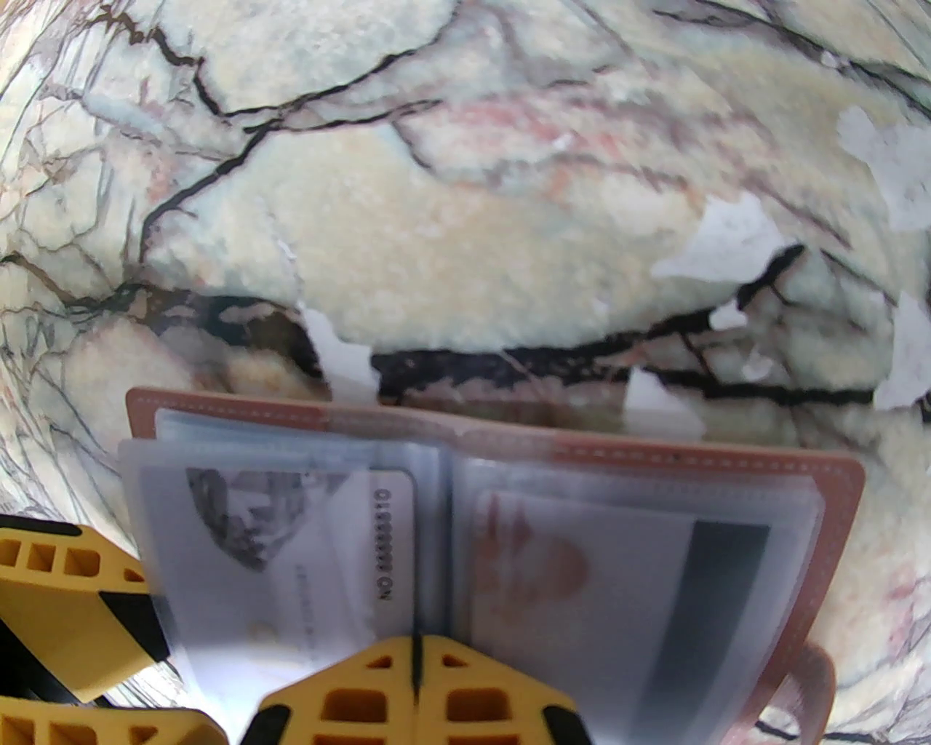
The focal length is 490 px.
(1) How far must the end effector travel sideways and vertically to aim directly at the marble @ column 728, row 249?
[A] 5 centimeters to the left, 7 centimeters up
[B] 5 centimeters to the right, 7 centimeters up
[C] 5 centimeters to the right, 7 centimeters down
[D] 5 centimeters to the left, 7 centimeters down
Solution: B
